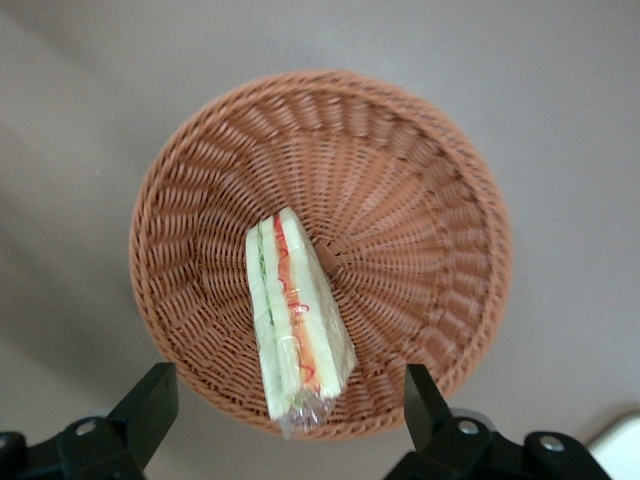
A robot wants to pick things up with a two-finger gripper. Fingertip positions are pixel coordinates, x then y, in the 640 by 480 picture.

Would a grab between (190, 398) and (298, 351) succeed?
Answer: No

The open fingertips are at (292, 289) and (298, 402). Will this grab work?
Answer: No

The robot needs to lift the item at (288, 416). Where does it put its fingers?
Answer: [[242, 368], [352, 325]]

